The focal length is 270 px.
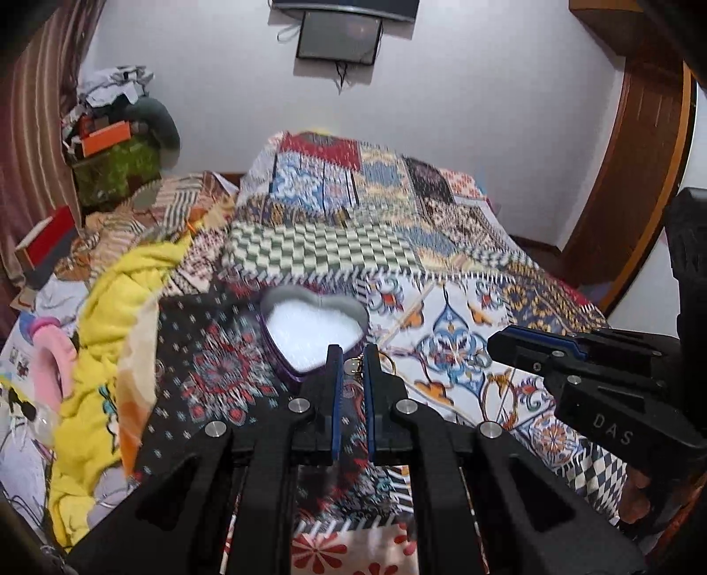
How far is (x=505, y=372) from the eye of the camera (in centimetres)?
26.4

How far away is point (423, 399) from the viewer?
0.23 meters

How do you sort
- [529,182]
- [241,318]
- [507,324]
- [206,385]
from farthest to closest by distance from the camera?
[529,182], [507,324], [241,318], [206,385]

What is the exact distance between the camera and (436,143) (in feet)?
4.63

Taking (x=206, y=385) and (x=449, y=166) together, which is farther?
(x=449, y=166)

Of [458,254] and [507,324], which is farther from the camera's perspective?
[458,254]

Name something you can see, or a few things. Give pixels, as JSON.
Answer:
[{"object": "earring", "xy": [359, 365]}, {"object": "crumpled yellow cloth", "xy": [111, 310]}, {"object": "pink ring", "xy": [53, 354]}]

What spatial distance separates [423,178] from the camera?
76.7 cm

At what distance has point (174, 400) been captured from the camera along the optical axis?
17.9 centimetres

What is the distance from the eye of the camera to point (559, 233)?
1.88m

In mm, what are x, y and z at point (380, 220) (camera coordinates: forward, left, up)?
(506, -49, 123)

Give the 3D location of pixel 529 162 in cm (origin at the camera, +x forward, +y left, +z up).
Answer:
(146.8, -121.7, 85.1)

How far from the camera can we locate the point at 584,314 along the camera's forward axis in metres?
0.30

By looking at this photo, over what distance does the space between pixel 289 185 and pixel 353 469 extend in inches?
22.07

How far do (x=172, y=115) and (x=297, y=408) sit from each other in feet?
5.92

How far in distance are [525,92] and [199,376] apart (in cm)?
200.4

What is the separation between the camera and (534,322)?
1.002 feet

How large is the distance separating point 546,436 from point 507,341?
0.532 feet
